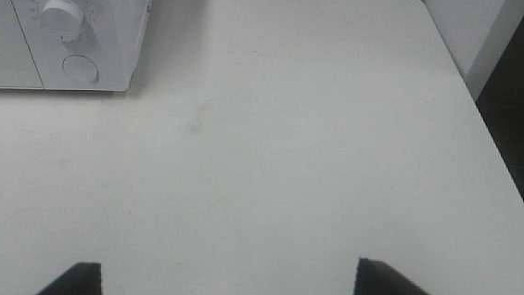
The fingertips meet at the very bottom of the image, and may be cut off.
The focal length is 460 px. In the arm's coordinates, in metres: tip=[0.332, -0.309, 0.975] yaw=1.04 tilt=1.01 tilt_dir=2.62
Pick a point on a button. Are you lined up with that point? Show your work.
Button: pixel (81, 68)
Going straight down, the gripper lands: below the image
Offset right in the image ≈ -0.149 m
Offset up in the image ≈ 0.338 m
Image right, in the arm's axes = (cos(yaw), sin(yaw)) = (cos(1.04), sin(1.04)) = (0.506, 0.862)
Image up, in the arm's axes = (-sin(yaw), cos(yaw)) = (-0.862, 0.506)
Move = offset right × image right + offset up × image up = -0.149 × (0.506, 0.862) + 0.338 × (-0.862, 0.506) = (-0.367, 0.043) m
New position = tip + move = (0.332, -0.309) + (-0.367, 0.043) = (-0.035, -0.266) m
Distance to move = √((-0.367)² + 0.043²) = 0.370 m
Lined up (within 0.02 m)? 0.370 ≥ 0.02, so no
